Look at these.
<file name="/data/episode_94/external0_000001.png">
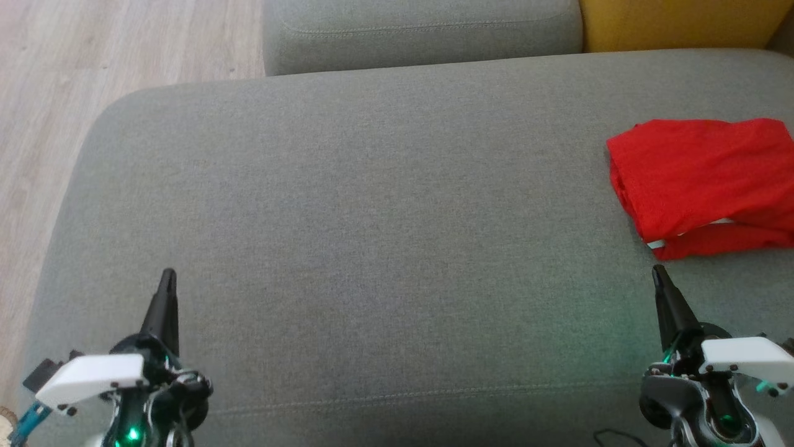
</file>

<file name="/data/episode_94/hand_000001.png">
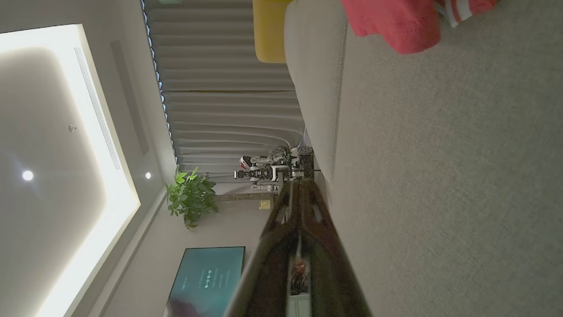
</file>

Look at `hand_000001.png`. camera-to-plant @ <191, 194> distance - 154 inches
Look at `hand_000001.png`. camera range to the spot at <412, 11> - 6 inches
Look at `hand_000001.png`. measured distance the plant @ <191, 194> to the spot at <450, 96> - 159 inches
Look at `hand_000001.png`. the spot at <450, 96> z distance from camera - 7 inches
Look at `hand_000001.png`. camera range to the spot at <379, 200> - 11 inches
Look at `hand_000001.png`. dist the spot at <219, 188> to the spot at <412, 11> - 164 inches
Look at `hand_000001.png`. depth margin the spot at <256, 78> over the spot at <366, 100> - 127 inches
